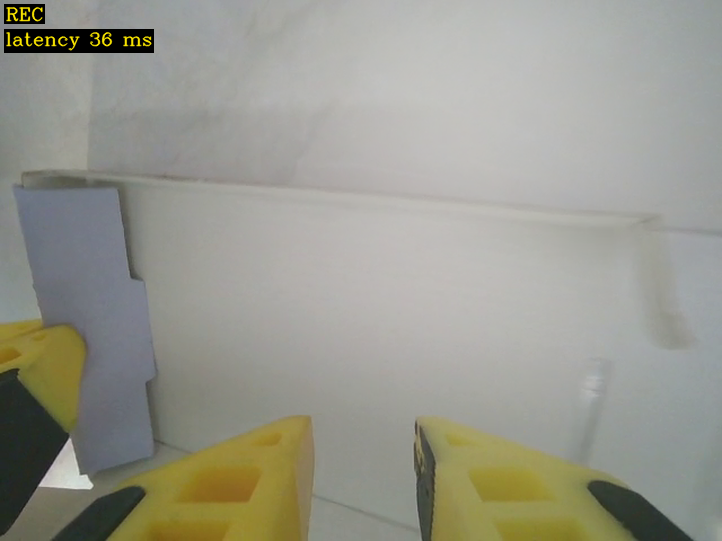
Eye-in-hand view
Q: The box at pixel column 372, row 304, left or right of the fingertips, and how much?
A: Right: 4 millimeters
